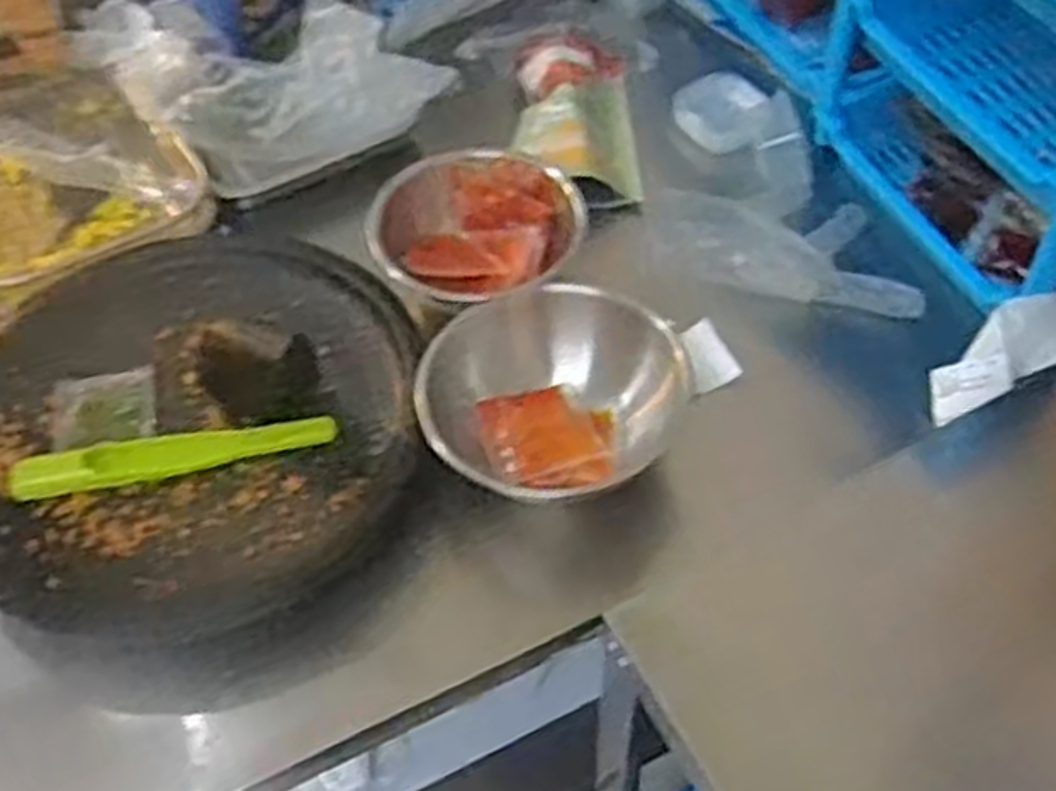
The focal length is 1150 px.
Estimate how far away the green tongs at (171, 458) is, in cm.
82.3
